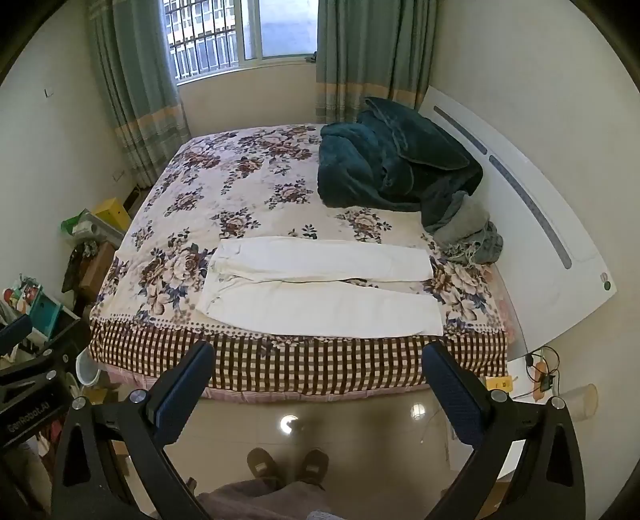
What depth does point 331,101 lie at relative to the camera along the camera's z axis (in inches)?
61.23

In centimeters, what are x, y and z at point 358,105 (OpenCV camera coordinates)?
(31.0, -124.6, 153.0)

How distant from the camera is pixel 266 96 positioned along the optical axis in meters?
1.540

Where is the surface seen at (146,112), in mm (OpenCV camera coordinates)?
(-1454, -1342, 1372)

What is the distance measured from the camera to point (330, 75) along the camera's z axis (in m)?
1.376

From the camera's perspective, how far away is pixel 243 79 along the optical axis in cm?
139.4

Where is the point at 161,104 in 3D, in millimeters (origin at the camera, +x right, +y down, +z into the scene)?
(-1295, -1369, 1367)

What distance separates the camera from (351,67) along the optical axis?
4.252ft

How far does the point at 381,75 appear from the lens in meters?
1.330

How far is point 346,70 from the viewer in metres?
1.321

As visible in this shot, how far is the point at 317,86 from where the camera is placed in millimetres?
1473

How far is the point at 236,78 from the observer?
1377 mm
